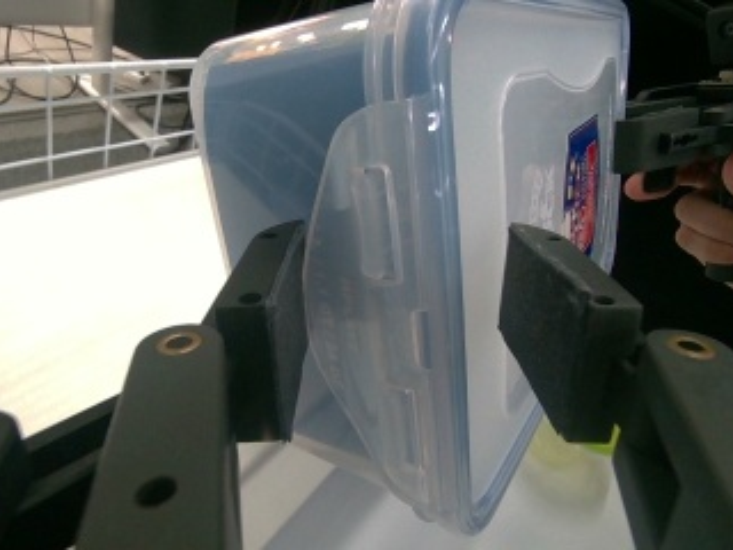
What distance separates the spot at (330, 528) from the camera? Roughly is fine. Somewhere near 35 cm.
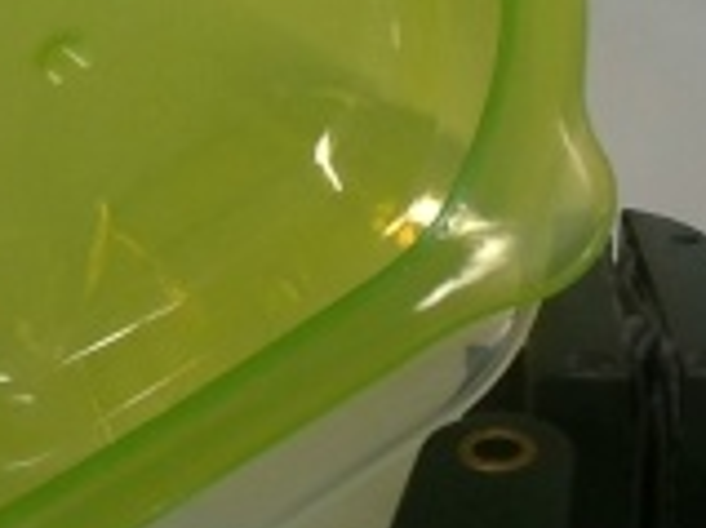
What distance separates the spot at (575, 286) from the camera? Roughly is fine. Somewhere near 10 cm.
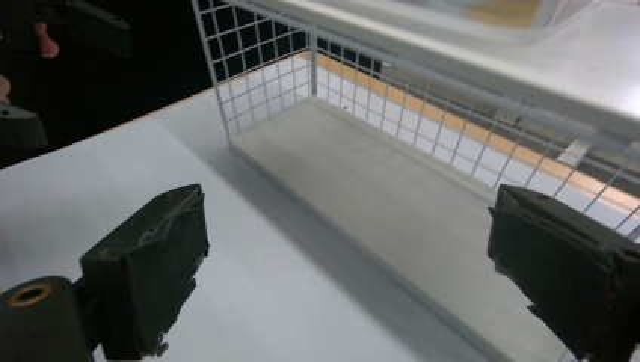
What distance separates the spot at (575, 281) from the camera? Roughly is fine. Somewhere near 7 cm.
